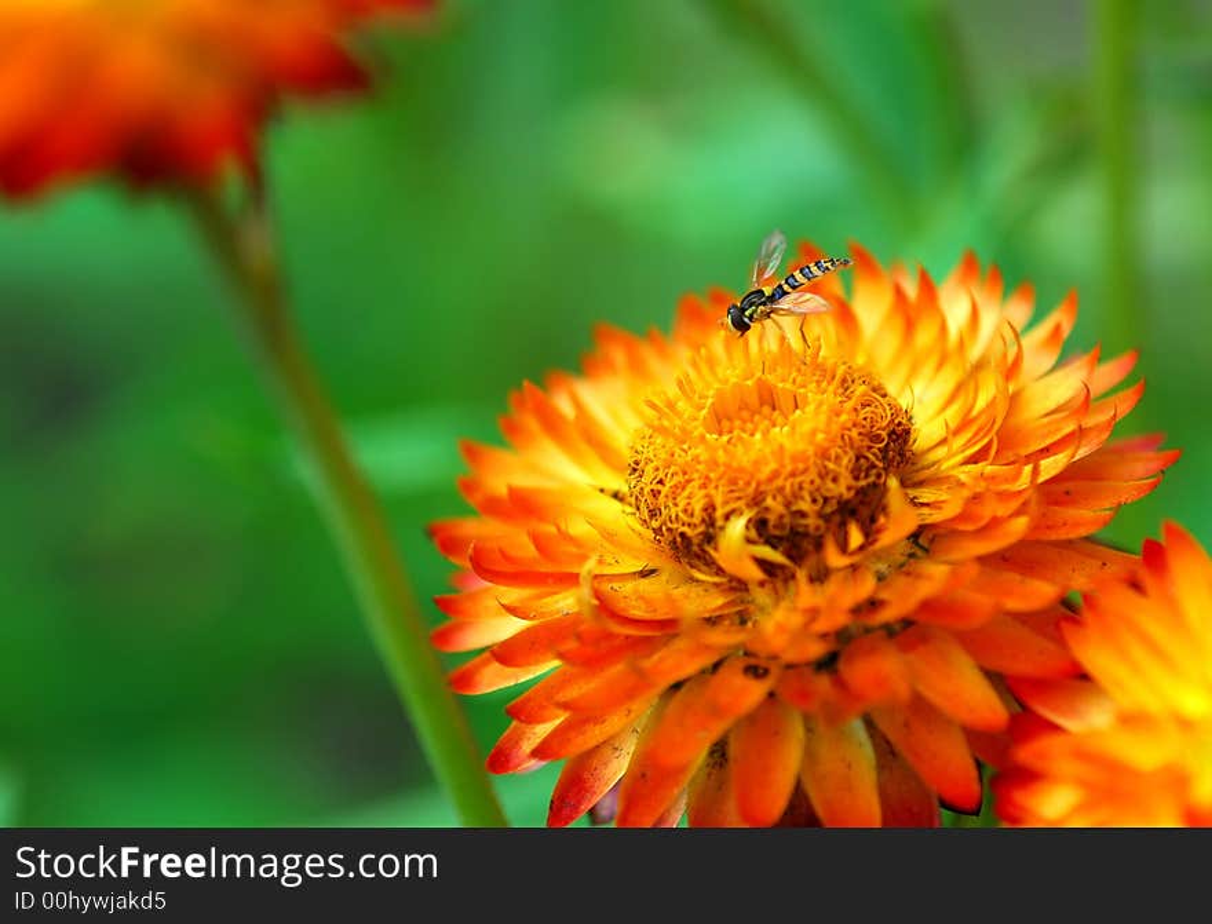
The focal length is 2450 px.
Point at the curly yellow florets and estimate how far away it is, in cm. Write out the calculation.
Location: (769, 456)
Opposite edges: (628, 486), (912, 426)
Apparent size = sqrt((912 - 628)^2 + (486 - 426)^2) = 290 px
Physical size: about 1.9 cm
Distance from the camera = focal length * physical size / apparent size = 2450 * 1.9 / 290 = 16.1 cm
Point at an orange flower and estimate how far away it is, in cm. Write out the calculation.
Location: (791, 550)
Opposite edges: (455, 687), (1138, 395)
Apparent size = sqrt((1138 - 455)^2 + (687 - 395)^2) = 743 px
Physical size: about 4.8 cm
Distance from the camera = focal length * physical size / apparent size = 2450 * 4.8 / 743 = 15.8 cm
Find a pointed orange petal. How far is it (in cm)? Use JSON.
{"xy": [1065, 562], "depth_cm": 15.1}
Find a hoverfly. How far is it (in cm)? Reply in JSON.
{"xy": [780, 291], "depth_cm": 17.0}
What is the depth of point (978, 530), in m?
0.15
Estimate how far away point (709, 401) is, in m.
0.17
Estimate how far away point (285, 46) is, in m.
0.14
